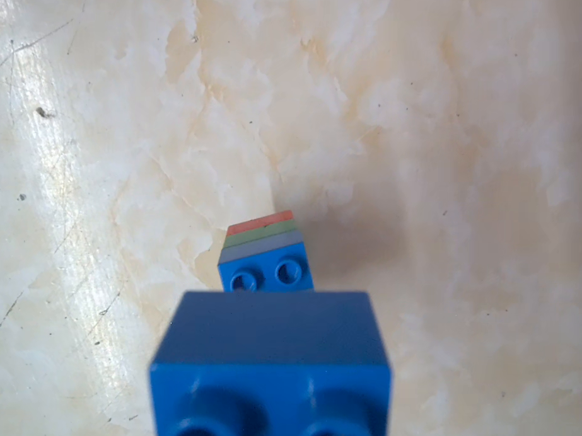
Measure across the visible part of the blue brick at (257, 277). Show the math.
Physical size ≈ 3.1 cm
Edge pixels: (223, 286), (308, 265)
Apparent size = √((308 − 223)² + (286 − 265)²) = 88 px
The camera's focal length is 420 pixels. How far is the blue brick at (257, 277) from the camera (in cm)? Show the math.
Depth = focal length × physical size ÷ apparent size = 420 × 3.1 ÷ 88 = 14.8 cm
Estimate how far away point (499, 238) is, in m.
0.253
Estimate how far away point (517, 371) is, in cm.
27.2
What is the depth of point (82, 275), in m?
0.245
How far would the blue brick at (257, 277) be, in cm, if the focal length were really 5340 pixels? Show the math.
Depth = focal length × physical size ÷ apparent size = 5340 × 3.1 ÷ 88 = 188.1 cm
